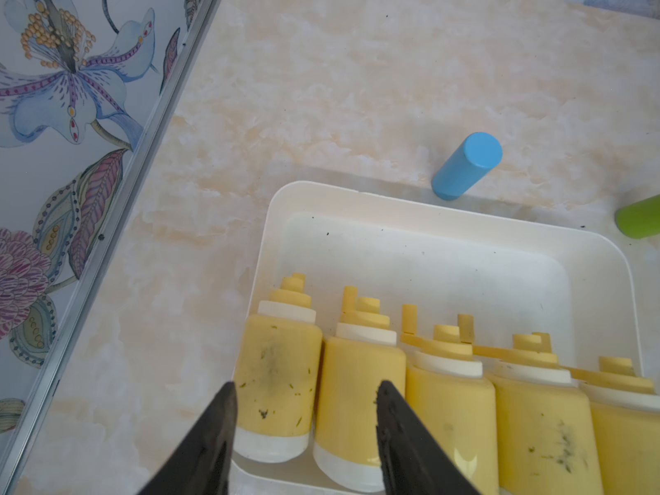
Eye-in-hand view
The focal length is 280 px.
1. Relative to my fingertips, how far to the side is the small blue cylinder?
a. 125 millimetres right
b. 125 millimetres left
a
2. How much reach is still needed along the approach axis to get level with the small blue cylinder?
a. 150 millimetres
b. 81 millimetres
a
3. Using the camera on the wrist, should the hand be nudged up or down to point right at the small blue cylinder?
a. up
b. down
a
